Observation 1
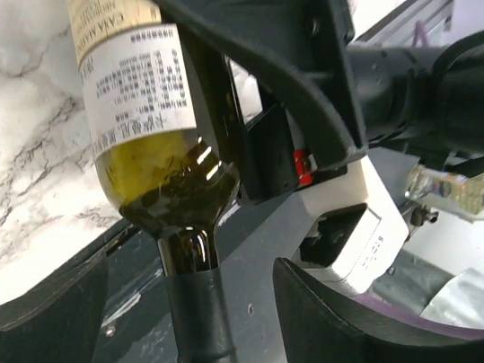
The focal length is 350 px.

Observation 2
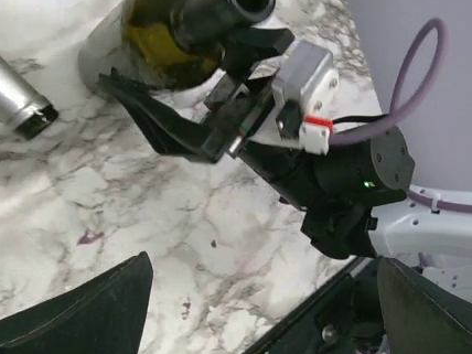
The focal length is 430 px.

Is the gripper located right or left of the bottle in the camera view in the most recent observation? right
